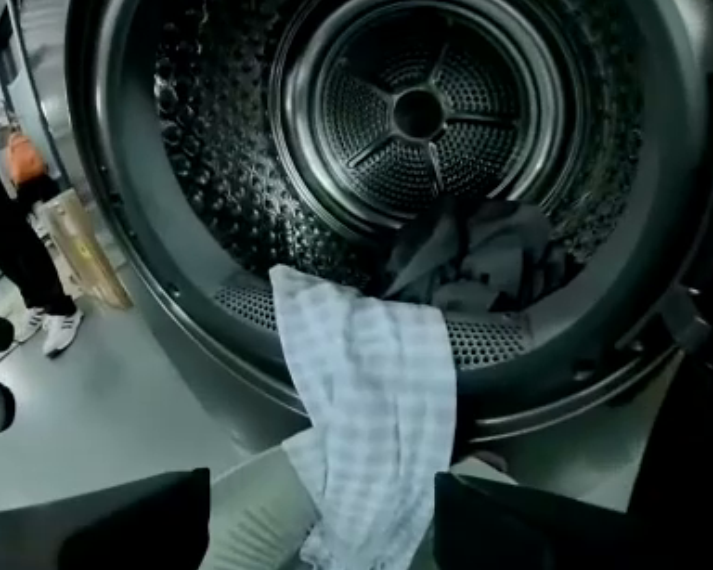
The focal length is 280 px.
The distance from the camera to the pale checked cloth seen at (364, 429) is 0.195 m.
The camera sees the surface at (95, 125) at a depth of 0.173 m.
The range from the camera to the surface at (257, 223) is 0.486 m.
